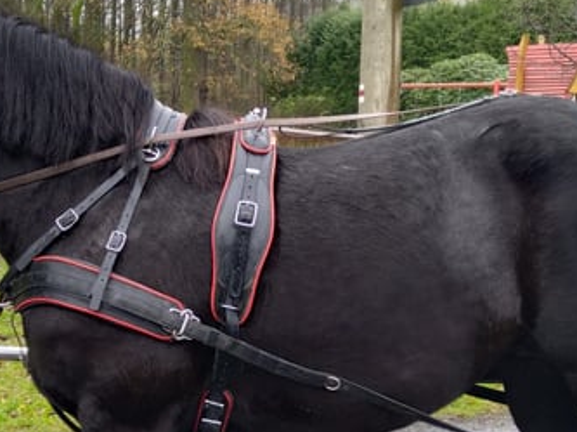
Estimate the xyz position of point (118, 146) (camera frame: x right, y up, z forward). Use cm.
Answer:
(-48, 20, 265)

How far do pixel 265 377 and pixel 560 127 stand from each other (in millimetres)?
1112

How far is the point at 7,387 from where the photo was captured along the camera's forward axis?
5609mm

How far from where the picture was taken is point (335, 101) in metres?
27.7

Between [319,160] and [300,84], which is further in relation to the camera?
[300,84]

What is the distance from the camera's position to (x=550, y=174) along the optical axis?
107 inches

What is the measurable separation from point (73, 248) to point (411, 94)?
880 inches

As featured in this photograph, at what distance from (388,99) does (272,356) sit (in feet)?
11.7

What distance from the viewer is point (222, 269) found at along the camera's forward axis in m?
2.54

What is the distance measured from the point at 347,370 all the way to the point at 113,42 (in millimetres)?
16943

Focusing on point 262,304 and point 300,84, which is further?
point 300,84

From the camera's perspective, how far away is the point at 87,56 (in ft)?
8.97

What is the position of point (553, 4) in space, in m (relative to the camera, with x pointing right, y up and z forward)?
(5.52, 4.41, 20.37)

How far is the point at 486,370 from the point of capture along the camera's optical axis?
2.84m

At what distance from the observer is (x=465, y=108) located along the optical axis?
2954 mm

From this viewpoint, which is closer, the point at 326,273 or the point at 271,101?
the point at 326,273

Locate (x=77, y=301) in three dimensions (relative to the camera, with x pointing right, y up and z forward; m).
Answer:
(-0.56, -0.23, 2.46)

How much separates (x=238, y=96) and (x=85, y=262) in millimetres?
21333

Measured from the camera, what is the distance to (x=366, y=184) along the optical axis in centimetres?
267

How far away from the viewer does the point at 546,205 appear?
2.72 m

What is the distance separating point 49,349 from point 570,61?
12.7 m
